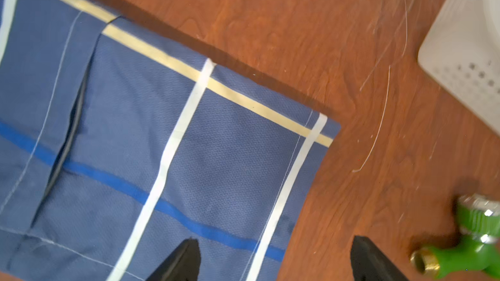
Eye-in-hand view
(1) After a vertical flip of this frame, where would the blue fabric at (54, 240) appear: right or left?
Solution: Left
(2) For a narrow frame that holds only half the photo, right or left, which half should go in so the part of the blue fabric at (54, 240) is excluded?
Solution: Right
